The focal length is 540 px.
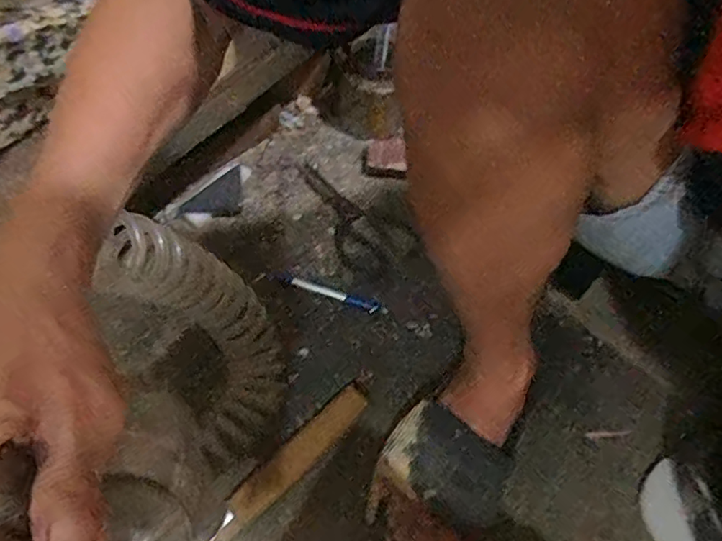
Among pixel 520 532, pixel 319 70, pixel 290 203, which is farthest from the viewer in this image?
pixel 319 70

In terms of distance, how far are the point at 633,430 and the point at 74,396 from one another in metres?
0.560

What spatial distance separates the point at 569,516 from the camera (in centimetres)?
53.1

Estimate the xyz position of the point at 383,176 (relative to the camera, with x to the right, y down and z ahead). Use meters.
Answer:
(0.032, -0.134, 0.776)

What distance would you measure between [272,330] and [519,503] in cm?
29.6

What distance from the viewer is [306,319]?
62.2 centimetres

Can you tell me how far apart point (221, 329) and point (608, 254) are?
1.099 feet

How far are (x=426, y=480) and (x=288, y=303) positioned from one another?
0.851 feet

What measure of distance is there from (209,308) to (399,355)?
0.749ft

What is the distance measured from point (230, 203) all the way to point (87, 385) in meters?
0.521

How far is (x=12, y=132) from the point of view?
18.81 inches

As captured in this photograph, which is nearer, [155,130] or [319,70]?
[155,130]

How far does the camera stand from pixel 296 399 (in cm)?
56.6

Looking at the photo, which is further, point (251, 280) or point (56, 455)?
point (251, 280)

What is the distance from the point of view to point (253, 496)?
483mm

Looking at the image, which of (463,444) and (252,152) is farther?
(252,152)

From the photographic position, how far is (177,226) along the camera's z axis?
669 millimetres

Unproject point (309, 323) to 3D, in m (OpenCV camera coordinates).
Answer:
(-0.059, 0.060, 0.620)

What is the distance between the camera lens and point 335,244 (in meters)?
0.695

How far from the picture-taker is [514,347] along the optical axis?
459 millimetres

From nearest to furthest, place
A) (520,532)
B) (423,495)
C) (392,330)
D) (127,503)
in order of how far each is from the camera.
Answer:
1. (127,503)
2. (423,495)
3. (520,532)
4. (392,330)

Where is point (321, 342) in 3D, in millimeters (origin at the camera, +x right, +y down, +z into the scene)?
(-44, 80, 609)

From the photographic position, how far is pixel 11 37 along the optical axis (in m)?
0.419
